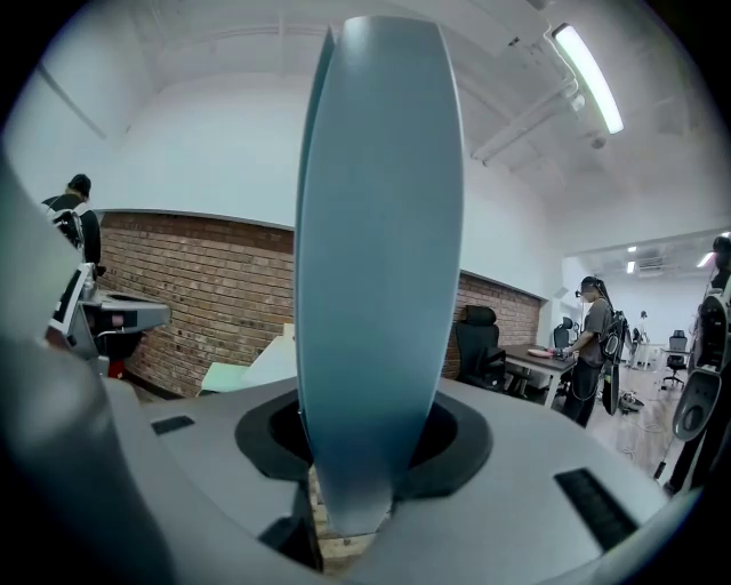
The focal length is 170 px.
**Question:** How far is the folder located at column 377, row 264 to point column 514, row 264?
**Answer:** Straight-line distance, the folder located at column 377, row 264 to point column 514, row 264: 2.27m.

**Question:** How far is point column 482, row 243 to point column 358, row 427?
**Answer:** Straight-line distance, point column 482, row 243 to point column 358, row 427: 1.80m.

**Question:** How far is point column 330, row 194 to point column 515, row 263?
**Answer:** Straight-line distance, point column 330, row 194 to point column 515, row 263: 2.31m.

